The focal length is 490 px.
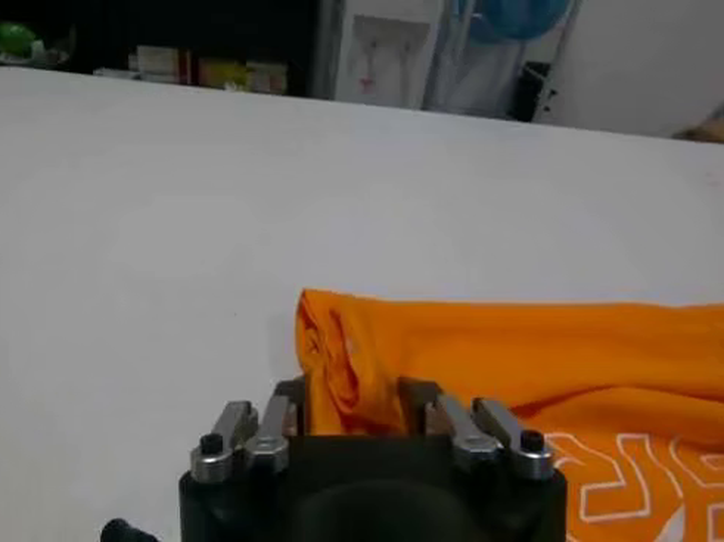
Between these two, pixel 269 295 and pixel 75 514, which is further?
pixel 269 295

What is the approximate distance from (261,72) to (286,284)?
64.35 inches

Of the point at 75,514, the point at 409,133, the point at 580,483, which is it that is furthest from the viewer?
the point at 409,133

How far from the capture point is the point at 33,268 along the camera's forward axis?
0.267 meters

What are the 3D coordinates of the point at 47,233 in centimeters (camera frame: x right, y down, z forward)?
(-20.1, -2.4, 29.6)

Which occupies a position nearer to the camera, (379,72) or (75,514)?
(75,514)

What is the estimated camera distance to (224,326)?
257 mm

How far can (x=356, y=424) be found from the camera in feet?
0.789

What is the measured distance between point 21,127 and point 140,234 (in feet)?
0.706

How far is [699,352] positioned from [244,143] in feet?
1.275

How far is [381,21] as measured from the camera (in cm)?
145.6

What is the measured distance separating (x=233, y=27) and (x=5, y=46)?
731 mm

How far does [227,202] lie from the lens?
363 millimetres

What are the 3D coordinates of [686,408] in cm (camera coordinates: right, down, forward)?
(15.9, 6.8, 24.5)

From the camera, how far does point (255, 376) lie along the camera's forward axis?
232 millimetres

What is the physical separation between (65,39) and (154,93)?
58.45 inches

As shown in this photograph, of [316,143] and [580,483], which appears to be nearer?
[580,483]

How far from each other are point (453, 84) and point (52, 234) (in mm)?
1913

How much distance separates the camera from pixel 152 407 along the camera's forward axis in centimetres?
20.8

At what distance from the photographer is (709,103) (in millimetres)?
2176

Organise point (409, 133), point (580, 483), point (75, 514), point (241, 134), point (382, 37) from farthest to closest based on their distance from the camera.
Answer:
point (382, 37)
point (409, 133)
point (241, 134)
point (580, 483)
point (75, 514)

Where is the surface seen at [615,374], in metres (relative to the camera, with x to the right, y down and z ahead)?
(0.132, 0.054, 0.261)

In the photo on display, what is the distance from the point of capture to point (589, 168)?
0.548 metres
